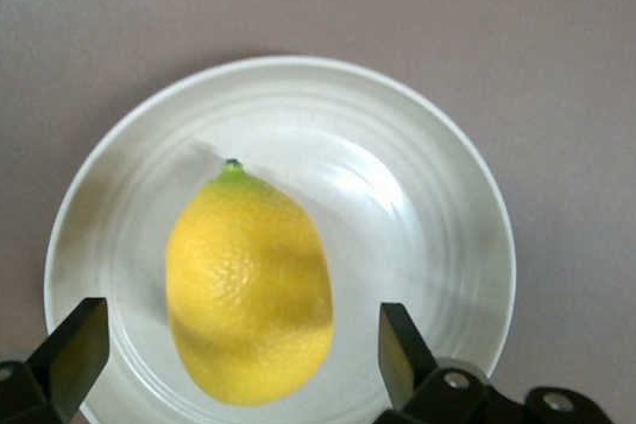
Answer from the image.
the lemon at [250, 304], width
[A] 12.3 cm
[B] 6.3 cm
[B]

